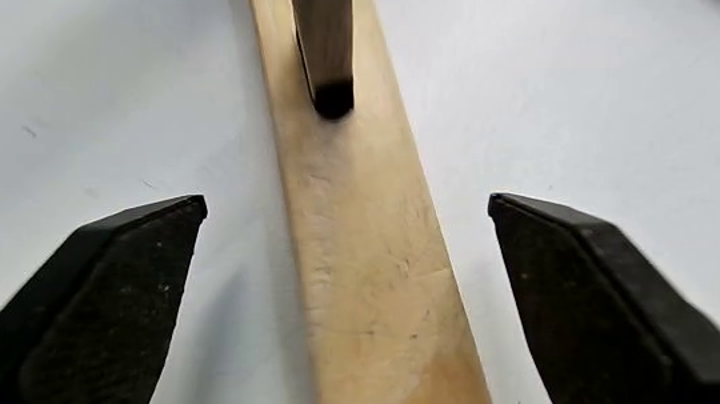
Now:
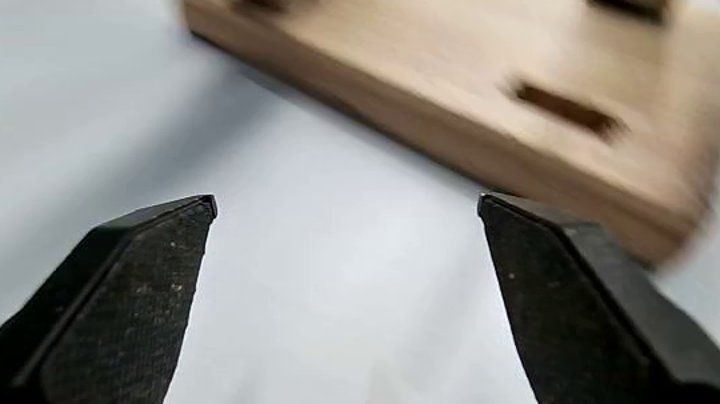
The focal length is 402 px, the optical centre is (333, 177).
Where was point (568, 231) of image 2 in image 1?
on the gripper
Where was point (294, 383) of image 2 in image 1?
[454, 161]
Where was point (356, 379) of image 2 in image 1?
[517, 158]
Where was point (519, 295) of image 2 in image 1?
on the gripper
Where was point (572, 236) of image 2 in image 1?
on the gripper
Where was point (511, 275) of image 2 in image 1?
on the gripper
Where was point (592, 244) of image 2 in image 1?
on the gripper
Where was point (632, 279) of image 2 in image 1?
on the gripper
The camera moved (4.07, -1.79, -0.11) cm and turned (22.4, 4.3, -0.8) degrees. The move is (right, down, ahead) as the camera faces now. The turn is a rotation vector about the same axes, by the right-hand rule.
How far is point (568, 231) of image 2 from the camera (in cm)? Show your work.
In image 1: it moves with the camera, so can't triangulate
Estimated depth ≈ 6.7 cm
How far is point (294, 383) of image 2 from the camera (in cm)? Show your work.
In image 1: (454, 161)
Lens distortion: small
Corrected for the turn = (454, 161) rotated by (-22.4, -4.3, 0.8) degrees = (427, 325)
Shift in x = 427 - 294 = 133 px
Pixels from centre = 427 - 333 = 94 px
Depth = (focal length · move right - pixels from centre · move ahead) / shift = (402 · 4.07 - 94 · (-0.11)) / 133 = (1636.14 - (-10.34)) / 133 = 1646.48 / 133 = 12.4 cm
